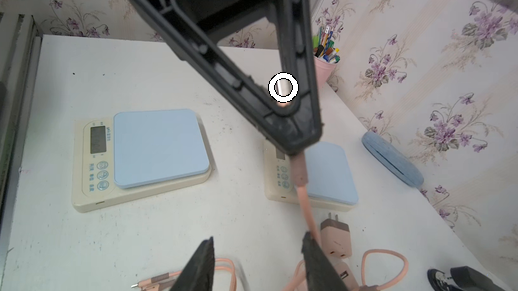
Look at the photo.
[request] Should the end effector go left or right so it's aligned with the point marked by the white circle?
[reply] right
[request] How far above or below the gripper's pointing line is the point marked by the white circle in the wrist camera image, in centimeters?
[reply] 6.4 up
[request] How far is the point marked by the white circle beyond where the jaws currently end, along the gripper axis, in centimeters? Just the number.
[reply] 2.1
